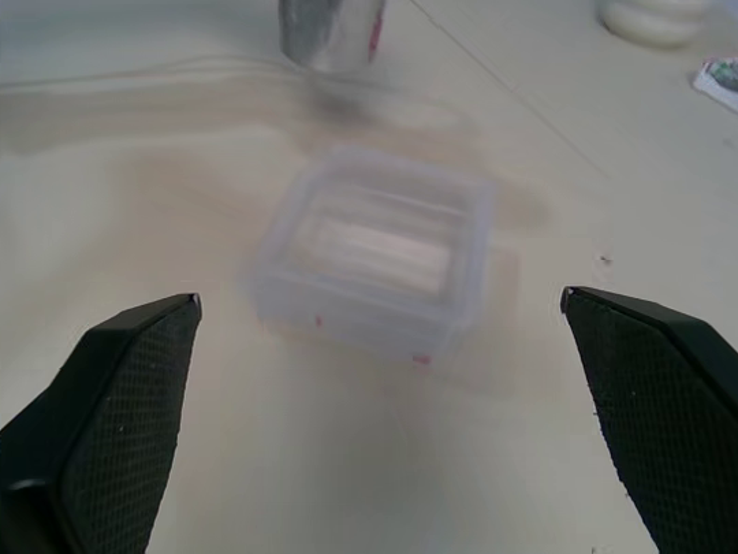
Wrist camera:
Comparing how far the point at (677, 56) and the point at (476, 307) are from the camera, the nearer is the point at (476, 307).
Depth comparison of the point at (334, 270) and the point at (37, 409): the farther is the point at (334, 270).
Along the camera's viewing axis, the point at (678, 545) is 7.2cm out.
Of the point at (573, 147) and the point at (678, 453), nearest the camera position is the point at (678, 453).
